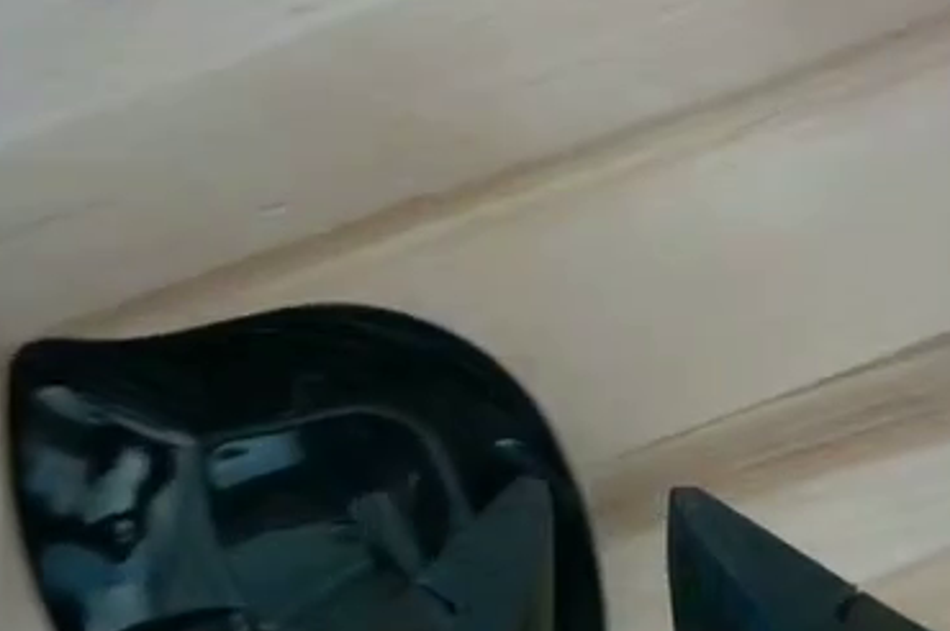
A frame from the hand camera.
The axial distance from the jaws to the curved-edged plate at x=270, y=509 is 0.029 m.
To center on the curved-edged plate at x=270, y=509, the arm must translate left.
